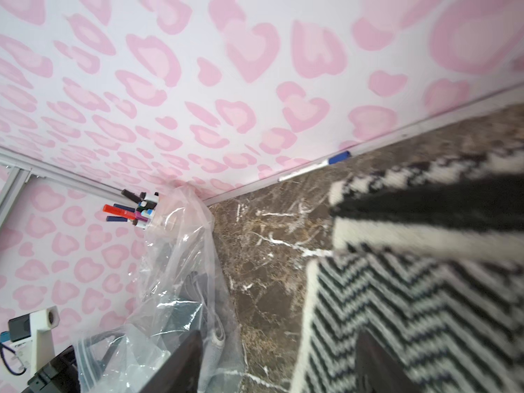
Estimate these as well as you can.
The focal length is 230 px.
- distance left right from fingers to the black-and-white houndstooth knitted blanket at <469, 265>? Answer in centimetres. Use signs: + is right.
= 8.7
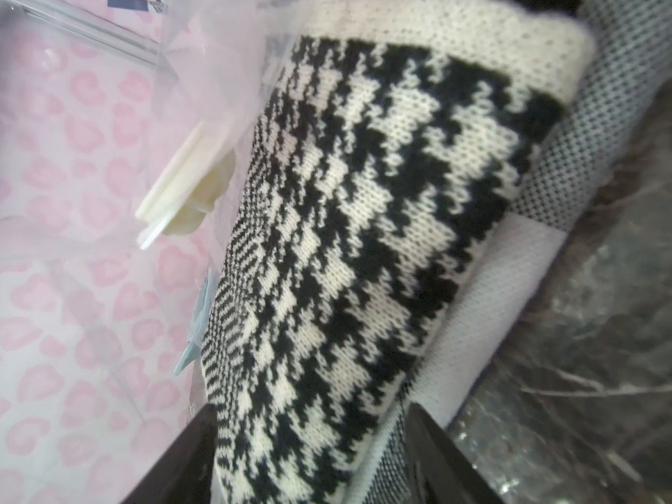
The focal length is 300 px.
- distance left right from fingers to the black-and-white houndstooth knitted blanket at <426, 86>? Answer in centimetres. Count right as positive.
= 3.4
